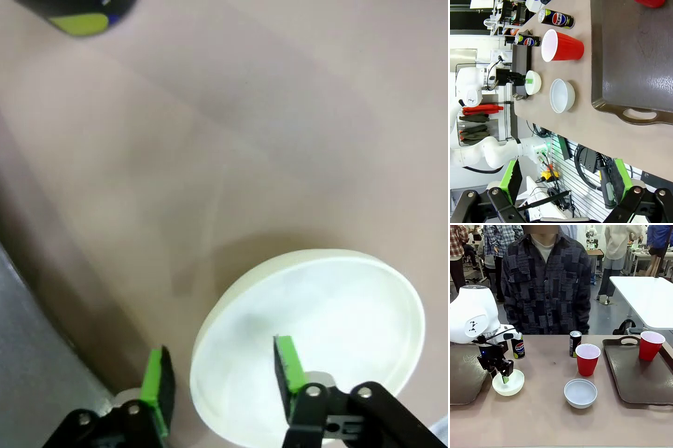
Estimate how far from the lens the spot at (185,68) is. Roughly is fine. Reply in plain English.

The depth is 0.14 metres.

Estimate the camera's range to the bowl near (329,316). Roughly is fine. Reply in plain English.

About 0.16 metres from the camera.

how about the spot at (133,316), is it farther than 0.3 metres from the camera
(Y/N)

N

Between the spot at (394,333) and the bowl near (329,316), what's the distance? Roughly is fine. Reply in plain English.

0.04 metres or so.

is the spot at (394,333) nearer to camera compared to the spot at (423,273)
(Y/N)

Y

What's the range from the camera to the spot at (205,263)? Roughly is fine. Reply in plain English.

Depth: 0.17 metres.

